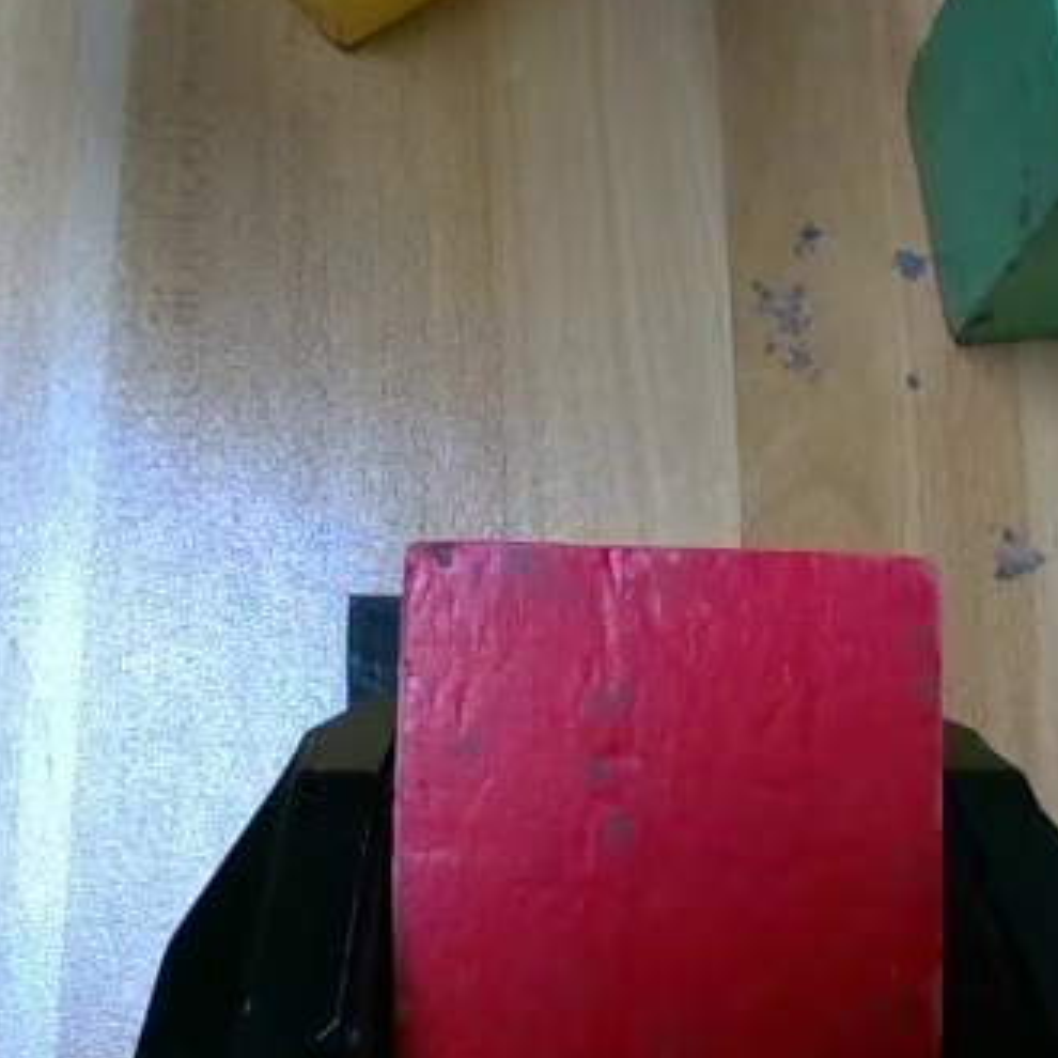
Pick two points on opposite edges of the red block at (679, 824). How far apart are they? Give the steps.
Actual span ≈ 4.2 cm
Edge pixels: (395, 818), (940, 831)
Span in the image = √((940 - 395)² + (831 - 818)²) = 545 px
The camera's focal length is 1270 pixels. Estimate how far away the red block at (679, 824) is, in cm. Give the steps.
Distance from the camera = focal length · actual span / span in the image = 1270 · 4.2 / 545 = 9.8 cm
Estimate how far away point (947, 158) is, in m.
0.17
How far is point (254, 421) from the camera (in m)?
0.16
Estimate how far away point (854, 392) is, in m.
0.17
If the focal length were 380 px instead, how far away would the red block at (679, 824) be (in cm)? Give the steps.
Distance from the camera = focal length · actual span / span in the image = 380 · 4.2 / 545 = 2.9 cm
